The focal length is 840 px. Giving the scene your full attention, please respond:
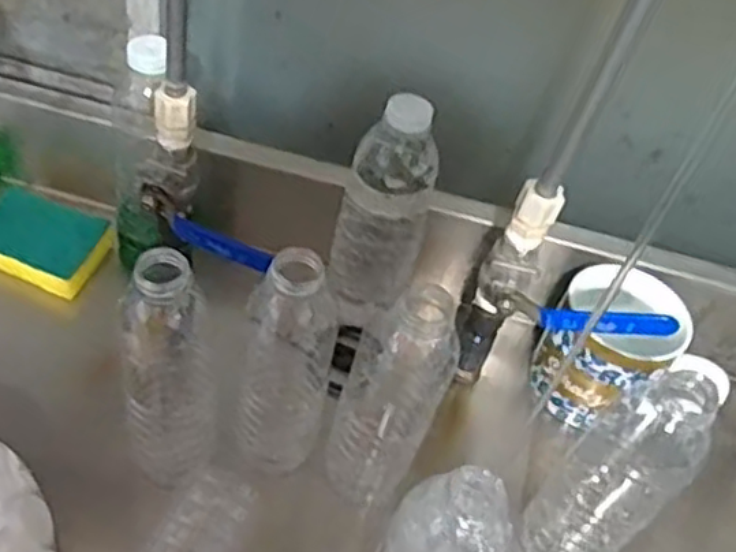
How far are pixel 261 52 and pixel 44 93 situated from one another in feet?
0.63

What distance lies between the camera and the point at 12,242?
681 mm

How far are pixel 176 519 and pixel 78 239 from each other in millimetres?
260

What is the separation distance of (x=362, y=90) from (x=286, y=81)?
0.07 meters

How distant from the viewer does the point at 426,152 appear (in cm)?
59.6

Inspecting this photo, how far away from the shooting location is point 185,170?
585 millimetres

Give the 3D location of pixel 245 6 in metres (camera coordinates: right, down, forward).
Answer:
(-0.103, -0.224, 0.688)

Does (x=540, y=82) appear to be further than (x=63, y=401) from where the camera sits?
Yes

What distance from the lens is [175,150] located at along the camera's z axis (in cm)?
56.8

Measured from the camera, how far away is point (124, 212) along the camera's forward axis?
26.63 inches

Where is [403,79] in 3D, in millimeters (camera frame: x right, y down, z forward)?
(29, -169, 726)

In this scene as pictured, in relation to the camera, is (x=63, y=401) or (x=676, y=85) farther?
(x=676, y=85)

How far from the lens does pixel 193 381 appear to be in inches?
22.91

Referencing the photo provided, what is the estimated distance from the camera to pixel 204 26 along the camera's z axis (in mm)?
710

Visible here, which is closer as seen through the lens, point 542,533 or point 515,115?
point 542,533

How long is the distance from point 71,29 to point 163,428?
1.425 ft

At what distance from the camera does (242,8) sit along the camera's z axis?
27.19 inches

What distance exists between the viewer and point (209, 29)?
711 millimetres

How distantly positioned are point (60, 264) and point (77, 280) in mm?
20

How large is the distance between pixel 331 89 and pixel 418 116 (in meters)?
0.16

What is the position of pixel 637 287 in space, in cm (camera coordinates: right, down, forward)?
(20.3, 0.9, 66.4)
